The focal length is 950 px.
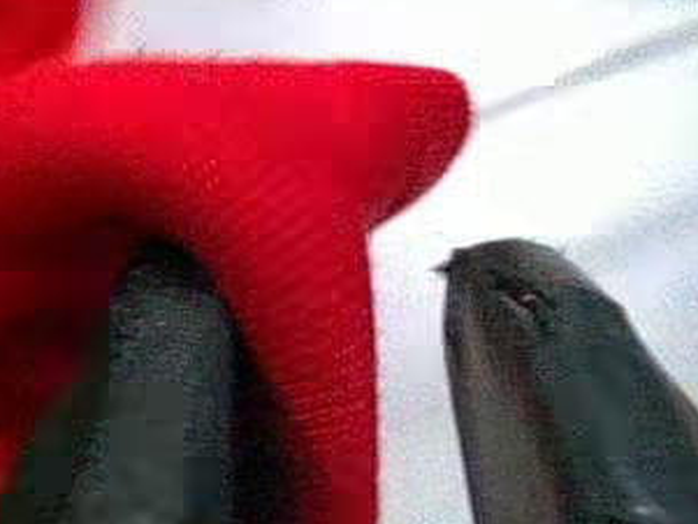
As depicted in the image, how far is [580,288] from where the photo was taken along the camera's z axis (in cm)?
8.2

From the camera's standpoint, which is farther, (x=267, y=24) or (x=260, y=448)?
(x=267, y=24)

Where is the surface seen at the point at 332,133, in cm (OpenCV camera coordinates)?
(-0.2, -1.1, 8.1)

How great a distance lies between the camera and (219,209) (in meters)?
0.069

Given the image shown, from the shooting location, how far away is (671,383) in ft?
0.246

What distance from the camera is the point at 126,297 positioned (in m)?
0.070

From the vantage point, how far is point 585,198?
0.270 metres

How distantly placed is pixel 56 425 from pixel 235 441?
13 millimetres

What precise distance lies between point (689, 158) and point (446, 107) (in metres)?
0.190

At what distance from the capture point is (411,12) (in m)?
0.321

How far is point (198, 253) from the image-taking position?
0.235 feet

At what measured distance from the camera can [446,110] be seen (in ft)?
0.350

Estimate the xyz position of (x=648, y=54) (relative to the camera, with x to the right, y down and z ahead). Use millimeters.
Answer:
(93, -65, 299)

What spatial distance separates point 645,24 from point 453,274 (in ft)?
0.811

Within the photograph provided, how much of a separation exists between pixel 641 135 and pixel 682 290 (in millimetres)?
53

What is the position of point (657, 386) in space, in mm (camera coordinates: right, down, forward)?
(23, 9, 72)

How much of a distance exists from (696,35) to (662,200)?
68mm

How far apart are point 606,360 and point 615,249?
194 millimetres

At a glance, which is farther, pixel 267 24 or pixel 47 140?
pixel 267 24

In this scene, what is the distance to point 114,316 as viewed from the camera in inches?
2.71
